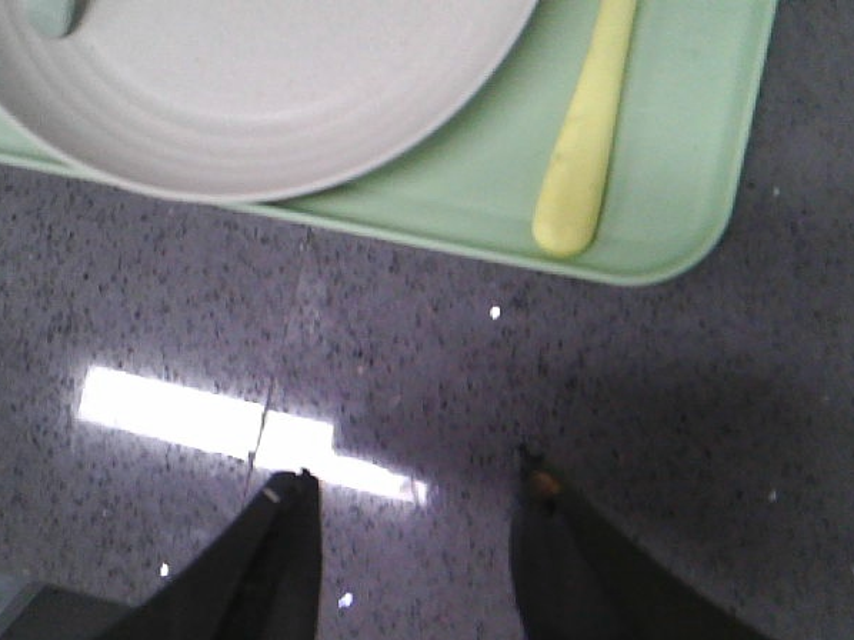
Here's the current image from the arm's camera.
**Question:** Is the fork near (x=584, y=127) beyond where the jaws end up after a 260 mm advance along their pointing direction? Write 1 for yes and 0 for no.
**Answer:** 0

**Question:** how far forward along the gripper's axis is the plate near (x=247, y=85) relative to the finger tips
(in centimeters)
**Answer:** ~18 cm

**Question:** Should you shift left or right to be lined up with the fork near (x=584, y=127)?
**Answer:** Right

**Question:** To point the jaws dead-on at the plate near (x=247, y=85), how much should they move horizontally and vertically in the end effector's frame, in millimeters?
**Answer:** Left by 62 mm, up by 62 mm

